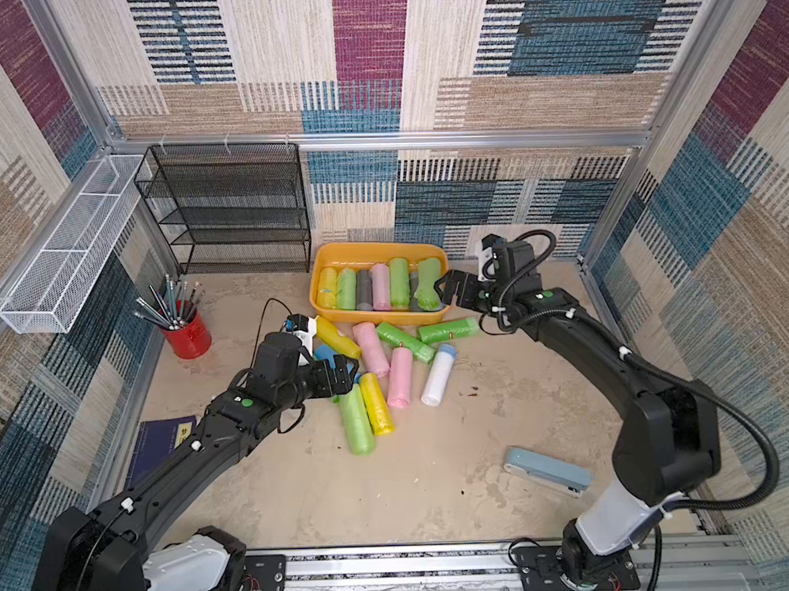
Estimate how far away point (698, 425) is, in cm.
47.0
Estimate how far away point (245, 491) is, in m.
0.85
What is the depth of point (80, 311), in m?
0.70
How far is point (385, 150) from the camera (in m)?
1.00
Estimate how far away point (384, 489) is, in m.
0.85
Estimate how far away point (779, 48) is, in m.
0.68
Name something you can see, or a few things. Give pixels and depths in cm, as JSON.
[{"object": "pink roll beside grey", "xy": [380, 271], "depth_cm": 116.2}, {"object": "middle pink roll", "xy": [401, 358], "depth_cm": 99.4}, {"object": "yellow trash bag roll", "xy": [327, 283], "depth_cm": 113.0}, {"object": "small dark grey roll", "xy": [364, 278], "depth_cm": 114.4}, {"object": "grey blue stapler", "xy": [571, 479], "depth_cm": 79.6}, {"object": "short green roll", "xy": [422, 351], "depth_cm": 100.6}]
